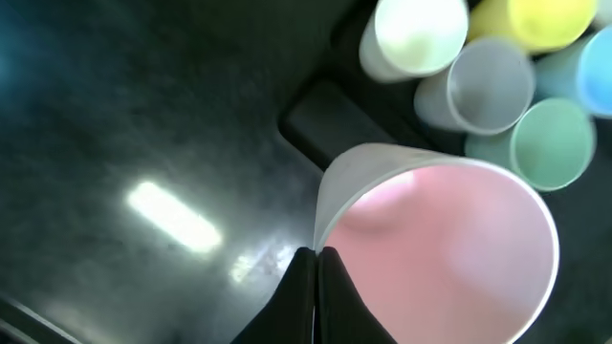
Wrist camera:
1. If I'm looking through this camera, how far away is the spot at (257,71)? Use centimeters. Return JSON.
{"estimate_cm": 31.8}
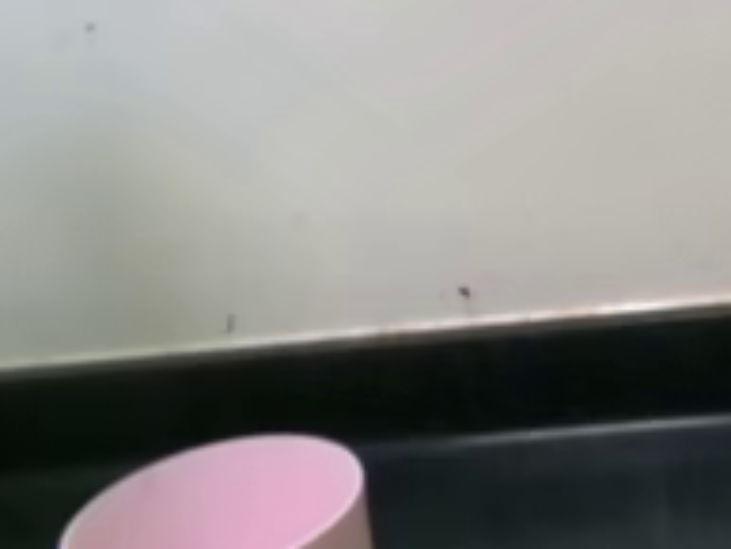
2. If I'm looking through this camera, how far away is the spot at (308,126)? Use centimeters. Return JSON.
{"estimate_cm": 50.2}
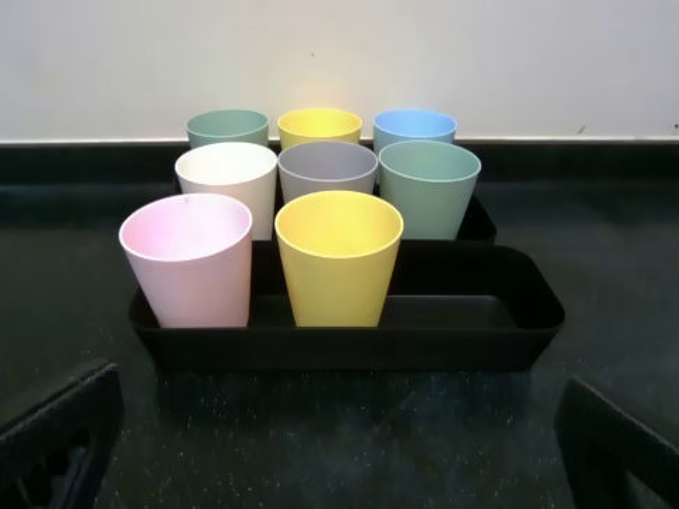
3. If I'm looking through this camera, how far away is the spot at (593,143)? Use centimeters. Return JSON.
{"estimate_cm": 48.5}
